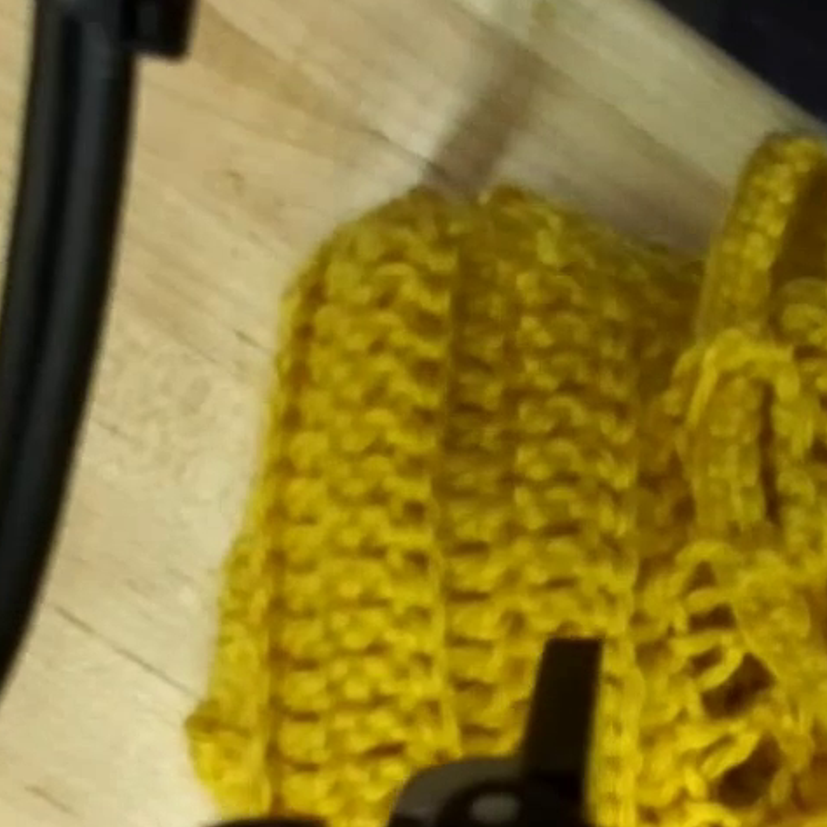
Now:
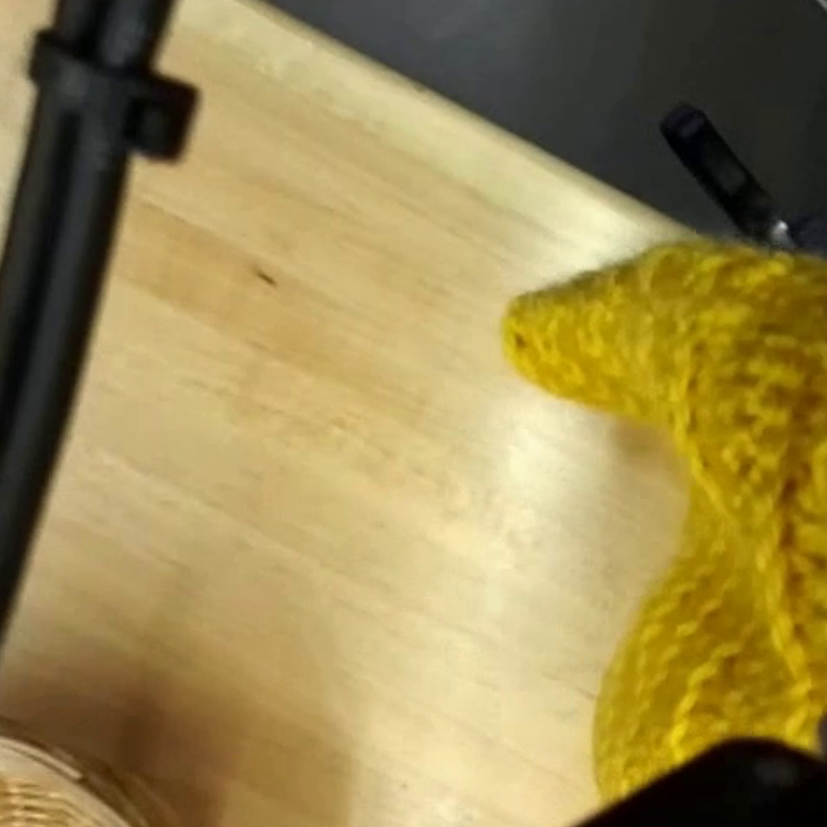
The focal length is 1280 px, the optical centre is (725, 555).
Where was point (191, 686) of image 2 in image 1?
out of view
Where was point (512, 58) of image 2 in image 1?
out of view
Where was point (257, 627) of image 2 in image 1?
out of view
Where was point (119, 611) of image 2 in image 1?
out of view
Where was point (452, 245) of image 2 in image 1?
out of view
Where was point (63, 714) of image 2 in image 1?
out of view
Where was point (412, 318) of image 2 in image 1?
out of view
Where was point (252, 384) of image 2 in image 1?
out of view
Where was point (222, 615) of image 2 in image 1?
out of view
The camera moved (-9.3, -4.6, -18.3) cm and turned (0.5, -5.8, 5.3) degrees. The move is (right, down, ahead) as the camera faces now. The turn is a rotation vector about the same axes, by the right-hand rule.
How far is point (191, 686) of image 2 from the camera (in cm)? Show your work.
Match in image 1: out of view, so can't triangulate
Depth ≈ 42.0 cm
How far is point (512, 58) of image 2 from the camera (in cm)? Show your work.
Match in image 1: out of view, so can't triangulate
Depth ≈ 121.4 cm
